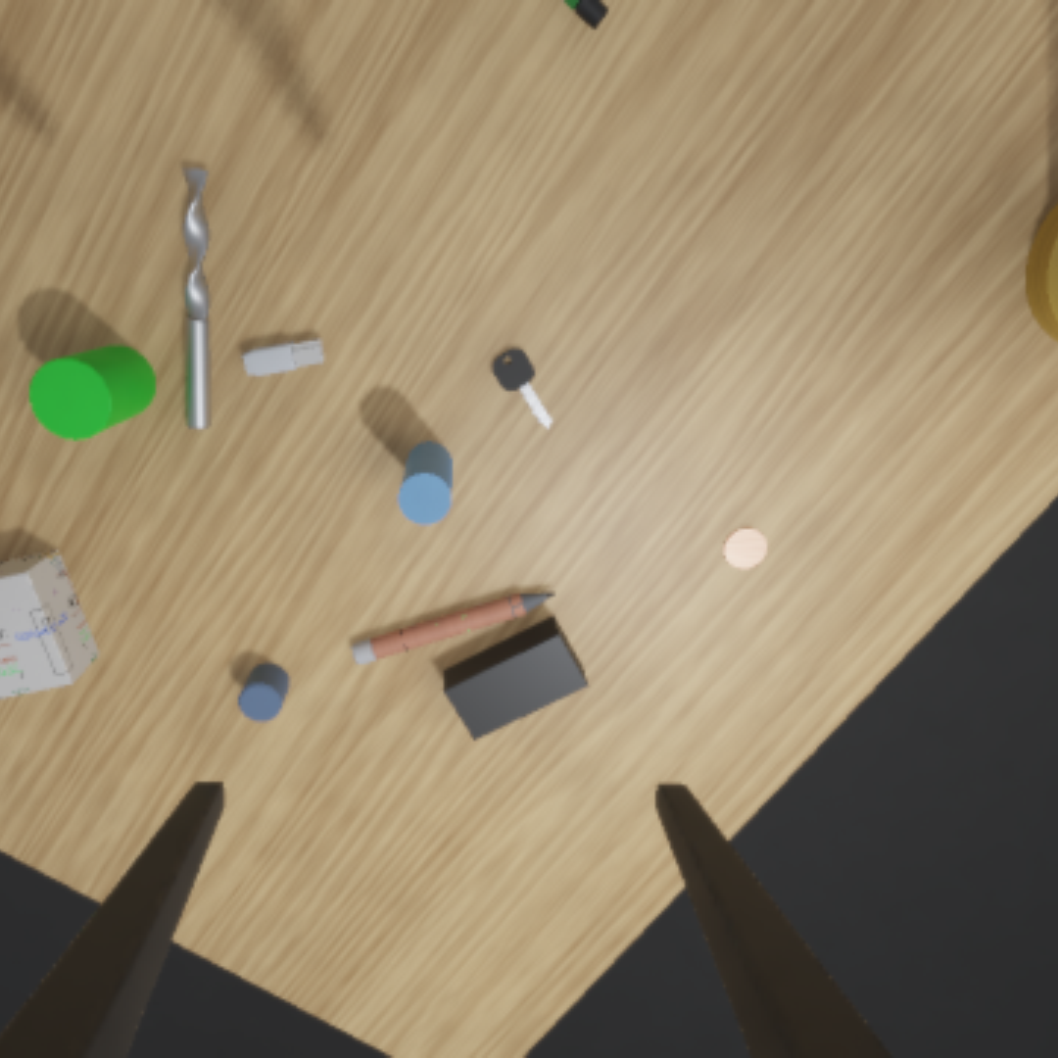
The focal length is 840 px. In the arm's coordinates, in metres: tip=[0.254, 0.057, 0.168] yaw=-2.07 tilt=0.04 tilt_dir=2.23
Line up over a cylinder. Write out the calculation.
Cylinder: at (427, 483)
Spot straight below the gripper: (449, 492)
Offset right in the image ≈ -0.010 m
Offset up in the image ≈ 0.005 m
Image right, in the arm's axes = (cos(yaw), sin(yaw)) = (cos(-2.07), sin(-2.07)) = (-0.479, -0.878)
Image up, in the arm's axes = (-sin(yaw), cos(yaw)) = (0.878, -0.479)
Move = offset right × image right + offset up × image up = -0.010 × (-0.479, -0.878) + 0.005 × (0.878, -0.479) = (0.009, 0.006) m
Target = tip + move = (0.254, 0.057) + (0.009, 0.006) = (0.263, 0.063) m
Distance to move = √(0.009² + 0.006²) = 0.011 m
Already lined up (within 0.02 m)? 0.011 < 0.02, so yes
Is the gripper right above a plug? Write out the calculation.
Plug: at (283, 357)
Spot straight below the gripper: (449, 492)
Offset right in the image ≈ -0.086 m
Offset up in the image ≈ 0.056 m
Image right, in the arm's axes = (cos(yaw), sin(yaw)) = (cos(-2.07), sin(-2.07)) = (-0.479, -0.878)
Image up, in the arm's axes = (-sin(yaw), cos(yaw)) = (0.878, -0.479)
Move = offset right × image right + offset up × image up = -0.086 × (-0.479, -0.878) + 0.056 × (0.878, -0.479) = (0.090, 0.049) m
Target = tip + move = (0.254, 0.057) + (0.090, 0.049) = (0.344, 0.106) m
Distance to move = √(0.090² + 0.049²) = 0.102 m
Lined up (within 0.02 m)? 0.102 ≥ 0.02, so no
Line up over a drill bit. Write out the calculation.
Drill bit: at (198, 310)
Spot straight below the gripper: (449, 492)
Offset right in the image ≈ -0.129 m
Offset up in the image ≈ 0.079 m
Image right, in the arm's axes = (cos(yaw), sin(yaw)) = (cos(-2.07), sin(-2.07)) = (-0.479, -0.878)
Image up, in the arm's axes = (-sin(yaw), cos(yaw)) = (0.878, -0.479)
Move = offset right × image right + offset up × image up = -0.129 × (-0.479, -0.878) + 0.079 × (0.878, -0.479) = (0.131, 0.075) m
Target = tip + move = (0.254, 0.057) + (0.131, 0.075) = (0.385, 0.132) m
Distance to move = √(0.131² + 0.075²) = 0.151 m
Already lined up (within 0.02 m)? 0.151 ≥ 0.02, so no
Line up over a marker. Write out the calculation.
Marker: at (445, 627)
Spot straight below the gripper: (449, 492)
Offset right in the image ≈ -0.002 m
Offset up in the image ≈ -0.096 m
Image right, in the arm's axes = (cos(yaw), sin(yaw)) = (cos(-2.07), sin(-2.07)) = (-0.479, -0.878)
Image up, in the arm's axes = (-sin(yaw), cos(yaw)) = (0.878, -0.479)
Move = offset right × image right + offset up × image up = -0.002 × (-0.479, -0.878) + (-0.096) × (0.878, -0.479) = (-0.083, 0.048) m
Target = tip + move = (0.254, 0.057) + (-0.083, 0.048) = (0.171, 0.105) m
Distance to move = √((-0.083)² + 0.048²) = 0.096 m
Already lined up (within 0.02 m)? 0.096 ≥ 0.02, so no
